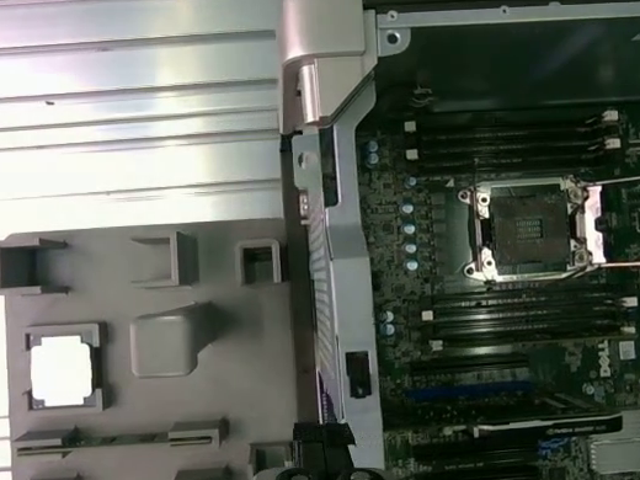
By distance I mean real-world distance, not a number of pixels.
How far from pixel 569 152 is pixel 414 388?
212 millimetres

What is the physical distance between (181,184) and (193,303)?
9.3cm

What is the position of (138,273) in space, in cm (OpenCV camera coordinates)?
(-13.7, 2.5, 35.8)

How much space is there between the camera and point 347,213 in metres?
0.23

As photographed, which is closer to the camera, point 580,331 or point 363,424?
point 363,424

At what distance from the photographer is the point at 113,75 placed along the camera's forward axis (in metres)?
0.38

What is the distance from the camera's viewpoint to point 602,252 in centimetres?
36.1

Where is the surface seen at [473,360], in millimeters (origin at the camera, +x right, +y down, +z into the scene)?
(112, 88, 360)

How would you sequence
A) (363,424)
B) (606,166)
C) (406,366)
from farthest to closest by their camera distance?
(606,166)
(406,366)
(363,424)

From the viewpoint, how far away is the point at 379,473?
117 mm

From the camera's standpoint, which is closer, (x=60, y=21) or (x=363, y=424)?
(x=363, y=424)

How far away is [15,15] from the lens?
1.224 ft

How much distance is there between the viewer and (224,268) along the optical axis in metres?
0.36

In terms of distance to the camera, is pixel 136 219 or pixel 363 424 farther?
pixel 136 219

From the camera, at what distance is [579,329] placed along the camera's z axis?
0.37m

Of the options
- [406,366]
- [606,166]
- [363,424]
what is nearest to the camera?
[363,424]

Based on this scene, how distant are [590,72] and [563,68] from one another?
2.6 centimetres

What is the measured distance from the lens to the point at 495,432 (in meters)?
0.29

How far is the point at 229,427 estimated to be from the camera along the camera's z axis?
356 mm

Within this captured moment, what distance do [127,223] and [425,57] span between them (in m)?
0.24

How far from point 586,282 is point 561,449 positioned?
4.93 inches

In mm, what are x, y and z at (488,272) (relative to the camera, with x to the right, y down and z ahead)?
(124, 24, 366)

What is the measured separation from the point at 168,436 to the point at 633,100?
0.43 m
